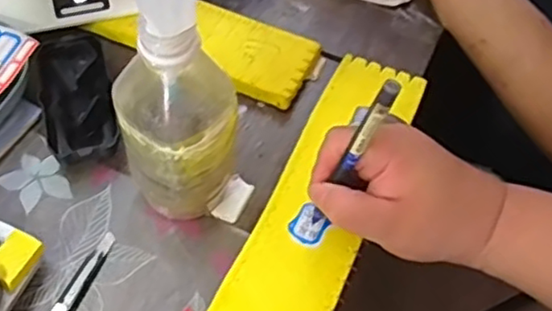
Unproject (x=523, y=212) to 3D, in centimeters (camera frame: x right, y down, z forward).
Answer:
(13.5, 3.1, 38.5)

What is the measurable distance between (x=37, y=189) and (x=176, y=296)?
0.421 ft

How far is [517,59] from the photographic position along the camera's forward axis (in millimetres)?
509

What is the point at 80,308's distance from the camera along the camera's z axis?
15.62 inches

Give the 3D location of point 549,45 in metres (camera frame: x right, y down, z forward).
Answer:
(0.197, -0.081, 0.507)

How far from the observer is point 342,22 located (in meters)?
0.544

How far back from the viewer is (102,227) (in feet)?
1.404

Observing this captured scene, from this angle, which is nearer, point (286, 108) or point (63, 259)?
point (63, 259)

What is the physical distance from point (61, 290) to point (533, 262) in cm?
27.7

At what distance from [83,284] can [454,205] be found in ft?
0.750

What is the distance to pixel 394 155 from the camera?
38.0 cm

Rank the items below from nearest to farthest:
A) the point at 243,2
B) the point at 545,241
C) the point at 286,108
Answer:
the point at 545,241, the point at 286,108, the point at 243,2

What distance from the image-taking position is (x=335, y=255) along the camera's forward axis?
41.7 cm

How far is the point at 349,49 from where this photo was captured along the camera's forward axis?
1.725 feet

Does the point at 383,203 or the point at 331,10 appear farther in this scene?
the point at 331,10

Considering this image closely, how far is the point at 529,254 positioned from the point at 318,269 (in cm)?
11.7

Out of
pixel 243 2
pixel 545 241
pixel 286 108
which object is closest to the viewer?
pixel 545 241

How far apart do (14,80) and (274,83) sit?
0.192 m

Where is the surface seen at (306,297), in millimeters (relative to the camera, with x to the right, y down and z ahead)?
(17, 86, 401)

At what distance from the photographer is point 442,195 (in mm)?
377

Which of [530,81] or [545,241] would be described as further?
[530,81]

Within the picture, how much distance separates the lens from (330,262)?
1.360ft

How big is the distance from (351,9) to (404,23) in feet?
0.146
